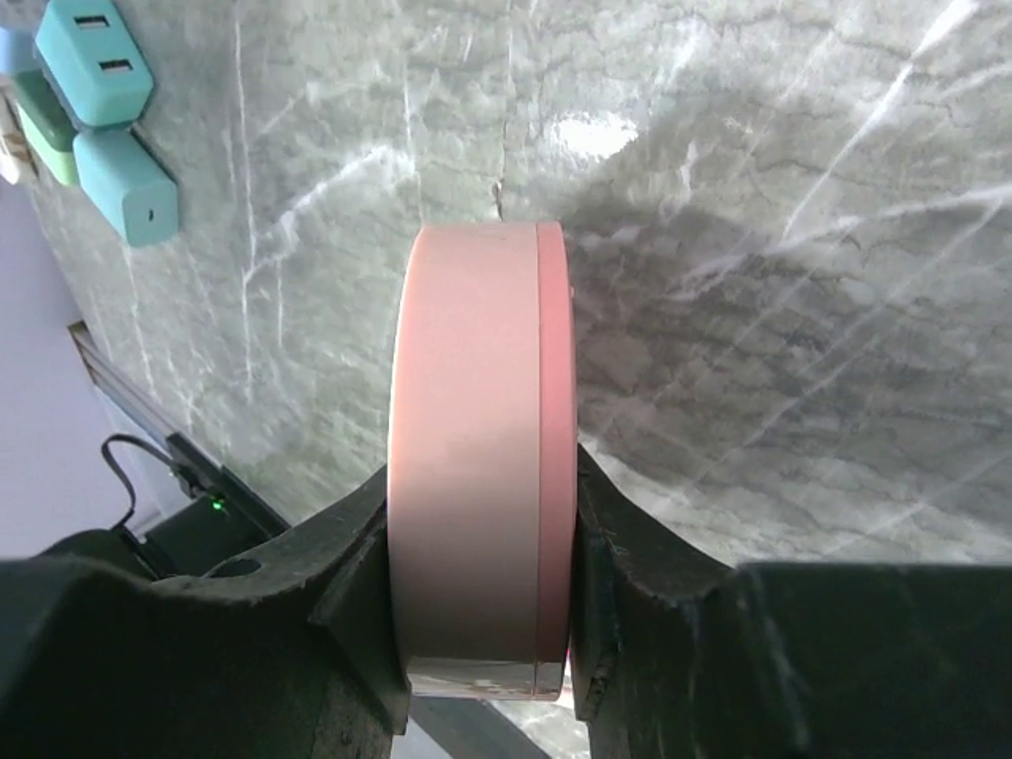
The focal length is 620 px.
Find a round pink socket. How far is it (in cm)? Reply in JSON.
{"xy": [475, 475], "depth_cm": 9.0}
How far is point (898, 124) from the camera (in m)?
0.11
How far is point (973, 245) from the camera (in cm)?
10.8
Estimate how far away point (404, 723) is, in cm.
11.4
